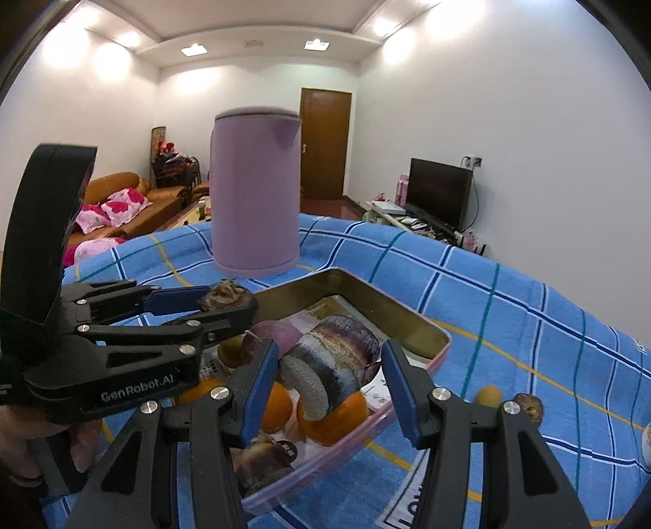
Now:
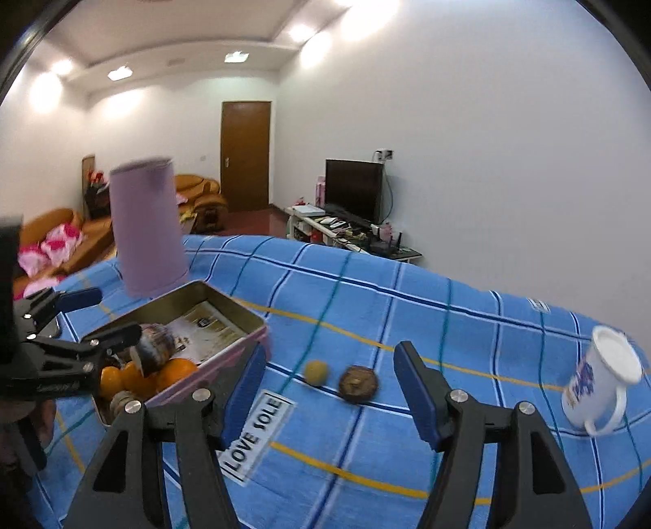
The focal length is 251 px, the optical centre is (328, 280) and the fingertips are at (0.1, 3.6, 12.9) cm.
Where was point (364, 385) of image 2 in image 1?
[536, 416]
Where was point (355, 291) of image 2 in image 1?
[507, 307]
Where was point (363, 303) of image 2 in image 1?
[514, 322]
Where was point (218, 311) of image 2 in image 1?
[357, 310]
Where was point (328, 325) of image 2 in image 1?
[488, 344]
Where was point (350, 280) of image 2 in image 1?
[501, 295]
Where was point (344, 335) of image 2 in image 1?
[503, 356]
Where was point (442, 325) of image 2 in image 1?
[577, 355]
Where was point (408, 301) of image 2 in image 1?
[553, 326]
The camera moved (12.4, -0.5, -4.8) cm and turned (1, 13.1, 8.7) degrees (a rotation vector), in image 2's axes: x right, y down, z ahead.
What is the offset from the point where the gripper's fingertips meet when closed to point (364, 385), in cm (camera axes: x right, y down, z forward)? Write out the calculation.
In image 1: (536, 416)
Lens distortion: too large to triangulate
Estimated depth ≈ 21.7 cm
Right of the camera ≈ 3.3 cm
Down from the camera ≈ 9.8 cm
Offset = (right, down, depth) - fingertips = (3.3, 9.8, 21.7) - (0.1, 3.6, 12.9) = (3.2, 6.2, 8.8) cm
Between the fingers? no
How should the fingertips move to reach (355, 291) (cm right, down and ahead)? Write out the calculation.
In image 1: (507, 307)
Lens distortion: too large to triangulate
Estimated depth ≈ 33.8 cm
Right of the camera = (x - centre x) · depth / focal length = (355 - 328) · 33.8 / 251 = 3.6 cm
Down from the camera = (y - centre y) · depth / focal length = (291 - 280) · 33.8 / 251 = 1.5 cm
Offset = (right, down, depth) - fingertips = (3.6, 1.5, 33.8) - (0.1, 3.6, 12.9) = (3.5, -2.1, 20.9) cm
Between the fingers? no
